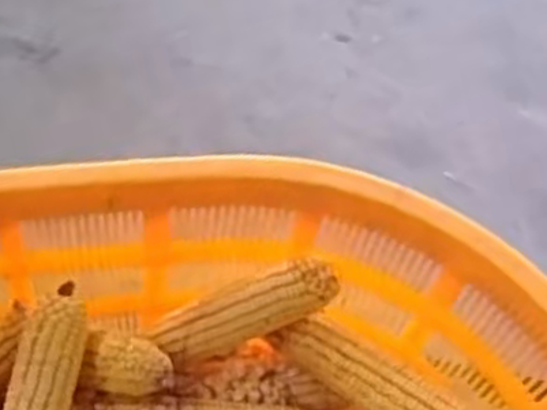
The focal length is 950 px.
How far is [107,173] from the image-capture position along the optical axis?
2.085 ft

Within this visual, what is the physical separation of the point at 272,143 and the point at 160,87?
145 millimetres

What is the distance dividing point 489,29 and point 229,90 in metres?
0.359

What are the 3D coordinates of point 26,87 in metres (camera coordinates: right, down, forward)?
(-0.284, -0.135, 1.081)

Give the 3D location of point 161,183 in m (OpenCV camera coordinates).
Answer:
(-0.076, -0.015, 0.644)

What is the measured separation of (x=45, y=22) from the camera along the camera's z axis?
45.40 inches

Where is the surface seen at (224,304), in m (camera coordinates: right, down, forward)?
(-0.036, 0.073, 0.694)

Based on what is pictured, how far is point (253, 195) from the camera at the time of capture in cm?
65.5

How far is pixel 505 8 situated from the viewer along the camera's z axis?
128.1 cm

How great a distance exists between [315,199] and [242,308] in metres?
0.099

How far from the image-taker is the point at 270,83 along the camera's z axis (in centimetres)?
114.4

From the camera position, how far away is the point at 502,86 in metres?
1.197

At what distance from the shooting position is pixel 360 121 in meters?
1.123

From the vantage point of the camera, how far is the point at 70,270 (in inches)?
27.03

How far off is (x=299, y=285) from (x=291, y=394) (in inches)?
3.84

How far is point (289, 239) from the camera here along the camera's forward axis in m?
0.688
